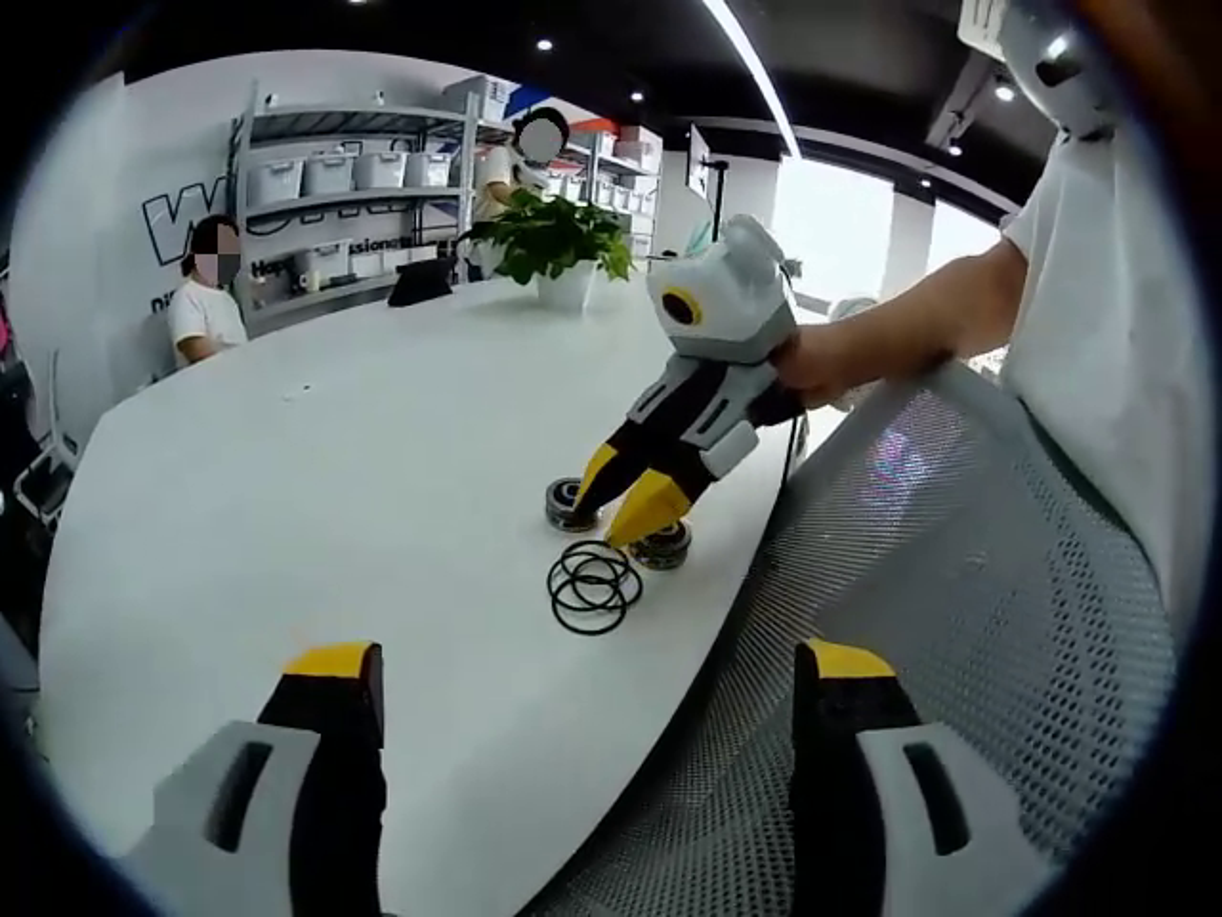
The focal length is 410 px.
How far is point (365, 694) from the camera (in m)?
0.070
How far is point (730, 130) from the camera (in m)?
3.764
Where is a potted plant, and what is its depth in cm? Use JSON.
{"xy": [558, 239], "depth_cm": 81.8}
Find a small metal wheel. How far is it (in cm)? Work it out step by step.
Location: (562, 491)
Opposite edges: (554, 481), (581, 532)
Apparent span = sqrt((581 - 554)^2 + (532 - 481)^2) = 58 px
True span: about 4.2 cm
Depth = focal length * true span / apparent span = 410 * 4.2 / 58 = 29.7 cm
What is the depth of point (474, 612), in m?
0.216
